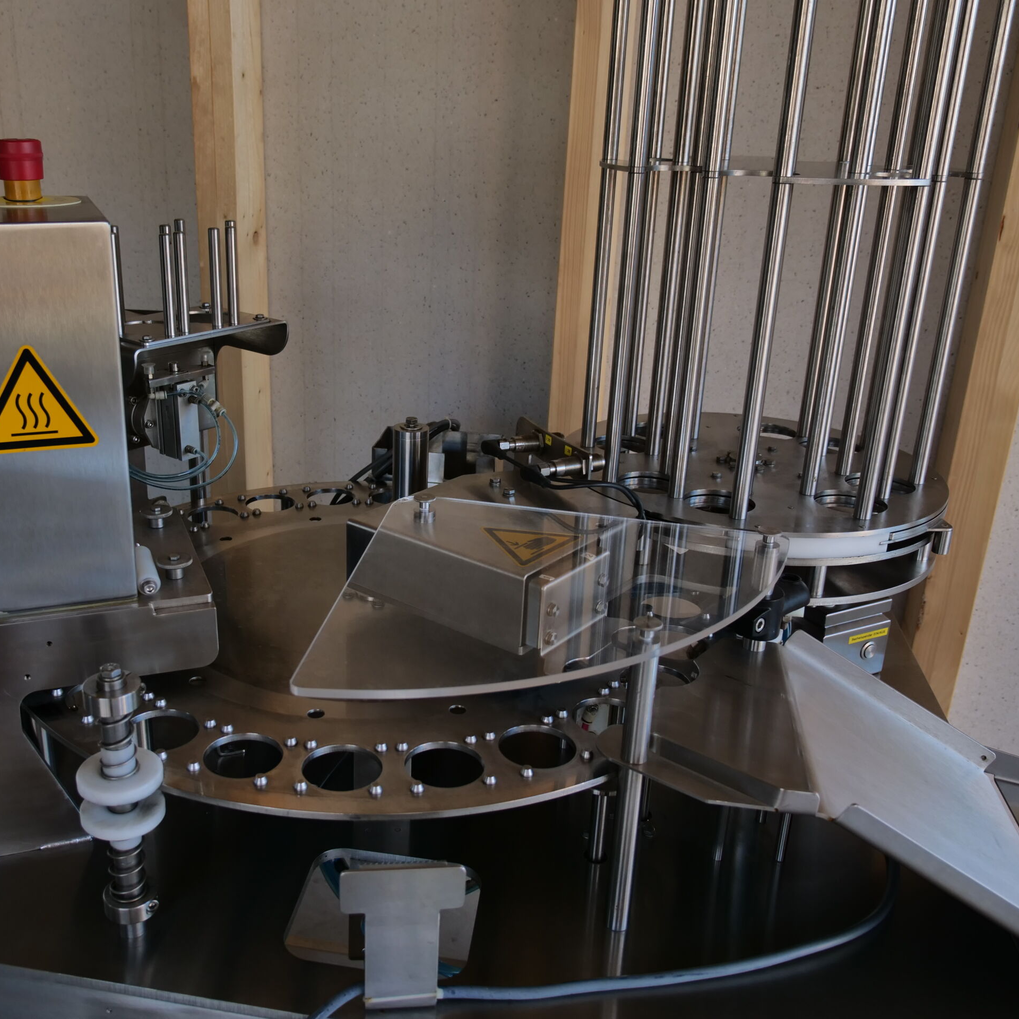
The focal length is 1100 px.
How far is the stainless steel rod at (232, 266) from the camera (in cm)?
112.1
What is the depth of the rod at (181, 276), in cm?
107.0
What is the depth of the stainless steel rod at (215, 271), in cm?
109.9
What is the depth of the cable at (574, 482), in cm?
108.2
